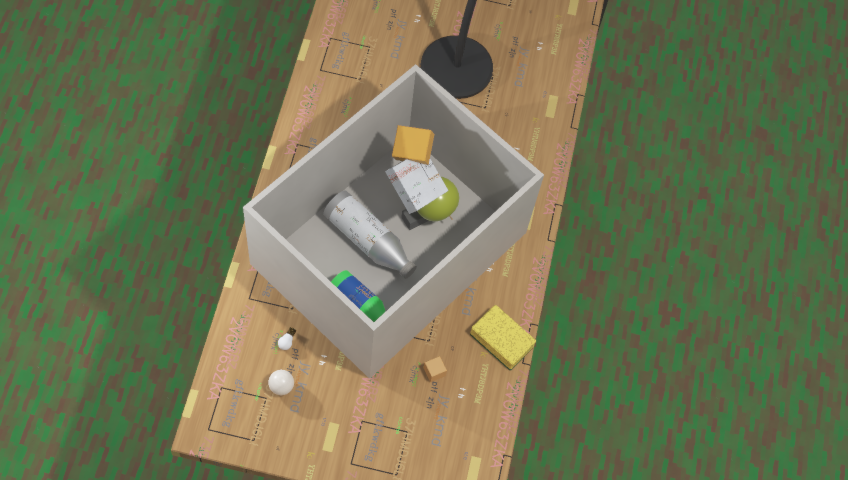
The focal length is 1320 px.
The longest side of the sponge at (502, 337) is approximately 0.10 meters.
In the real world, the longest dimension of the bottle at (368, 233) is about 0.19 meters.
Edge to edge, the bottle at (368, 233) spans 0.06 meters.
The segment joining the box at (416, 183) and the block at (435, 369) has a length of 0.32 meters.
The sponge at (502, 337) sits 2.26 meters from the camera.
